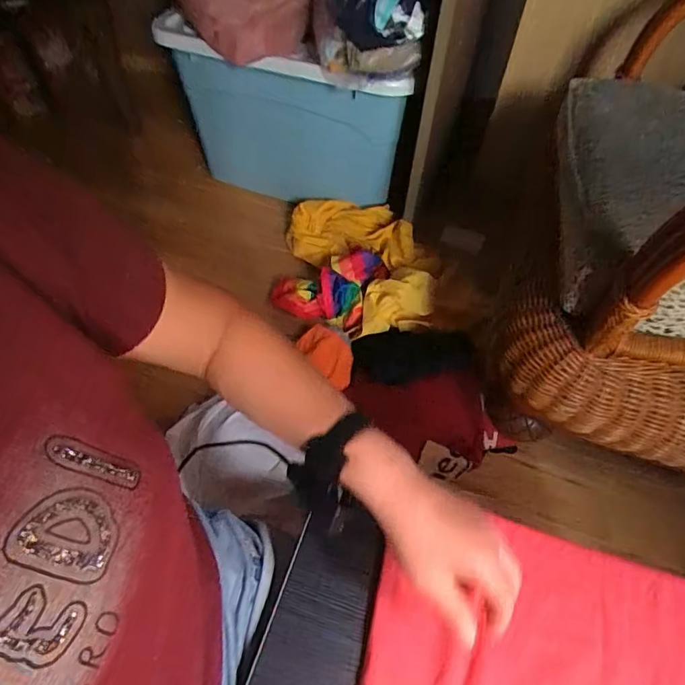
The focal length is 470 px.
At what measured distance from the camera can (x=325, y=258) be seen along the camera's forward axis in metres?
1.15

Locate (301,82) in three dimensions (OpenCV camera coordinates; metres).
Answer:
(-0.092, -0.586, 1.057)

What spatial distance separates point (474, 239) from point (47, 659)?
1.16m

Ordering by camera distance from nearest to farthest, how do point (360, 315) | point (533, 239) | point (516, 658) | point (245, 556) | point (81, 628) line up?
point (81, 628)
point (516, 658)
point (245, 556)
point (360, 315)
point (533, 239)

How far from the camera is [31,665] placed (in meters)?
0.19

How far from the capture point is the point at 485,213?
45.62 inches

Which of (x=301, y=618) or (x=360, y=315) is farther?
(x=360, y=315)

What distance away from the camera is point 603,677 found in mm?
402

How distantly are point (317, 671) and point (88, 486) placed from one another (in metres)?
0.29

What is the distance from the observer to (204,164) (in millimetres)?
1447

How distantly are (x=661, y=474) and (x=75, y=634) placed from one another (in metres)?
0.95

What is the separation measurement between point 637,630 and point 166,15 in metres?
1.50

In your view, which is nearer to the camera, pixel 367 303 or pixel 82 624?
pixel 82 624

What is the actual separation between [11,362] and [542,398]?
622mm

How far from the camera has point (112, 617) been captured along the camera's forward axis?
22.6 centimetres

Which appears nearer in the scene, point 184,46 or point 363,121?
point 363,121

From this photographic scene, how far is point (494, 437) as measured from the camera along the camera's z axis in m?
0.84

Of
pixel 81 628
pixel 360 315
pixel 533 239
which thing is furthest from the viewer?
pixel 533 239

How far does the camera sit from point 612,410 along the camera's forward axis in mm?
617

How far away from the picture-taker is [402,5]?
831 mm

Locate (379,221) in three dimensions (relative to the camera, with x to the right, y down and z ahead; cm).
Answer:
(9.2, -30.3, 117.2)

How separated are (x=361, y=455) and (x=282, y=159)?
3.754 ft

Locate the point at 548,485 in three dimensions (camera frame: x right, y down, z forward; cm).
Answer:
(38.1, 26.5, 87.0)
